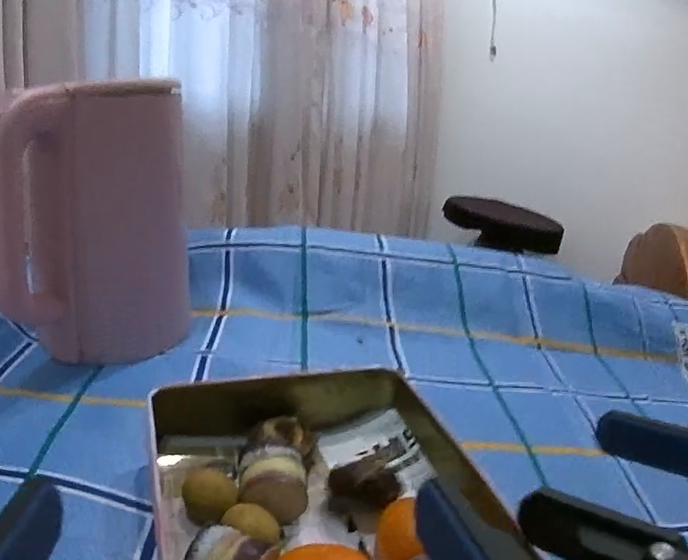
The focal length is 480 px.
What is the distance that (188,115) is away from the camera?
1.14m

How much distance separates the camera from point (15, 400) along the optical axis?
255 mm

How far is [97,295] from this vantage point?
30.5cm

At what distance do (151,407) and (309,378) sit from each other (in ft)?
0.30

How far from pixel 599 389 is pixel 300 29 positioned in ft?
4.41

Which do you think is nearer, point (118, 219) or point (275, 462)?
point (275, 462)

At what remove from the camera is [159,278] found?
1.109ft

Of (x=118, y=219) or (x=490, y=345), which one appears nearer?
(x=118, y=219)

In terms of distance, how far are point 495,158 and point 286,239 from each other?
7.659 ft

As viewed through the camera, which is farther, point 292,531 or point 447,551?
point 292,531

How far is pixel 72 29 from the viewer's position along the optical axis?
74.3 centimetres

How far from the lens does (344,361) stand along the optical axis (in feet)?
1.22

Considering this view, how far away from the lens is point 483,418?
322 mm

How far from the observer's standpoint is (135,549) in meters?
0.18

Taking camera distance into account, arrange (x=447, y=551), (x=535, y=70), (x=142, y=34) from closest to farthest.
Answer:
(x=447, y=551) < (x=142, y=34) < (x=535, y=70)

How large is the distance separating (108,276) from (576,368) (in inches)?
16.43

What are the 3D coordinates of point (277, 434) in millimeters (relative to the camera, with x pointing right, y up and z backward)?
(-34, -83, -242)

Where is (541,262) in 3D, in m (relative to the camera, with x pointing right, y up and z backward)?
(0.224, 0.025, -0.503)

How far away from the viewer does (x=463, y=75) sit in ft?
8.00

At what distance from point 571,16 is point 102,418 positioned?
2.81 metres

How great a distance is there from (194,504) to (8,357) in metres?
0.22

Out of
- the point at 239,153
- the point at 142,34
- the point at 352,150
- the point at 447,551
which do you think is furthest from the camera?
the point at 352,150

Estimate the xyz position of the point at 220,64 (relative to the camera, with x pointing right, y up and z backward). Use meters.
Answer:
(-0.293, 0.581, -1.138)
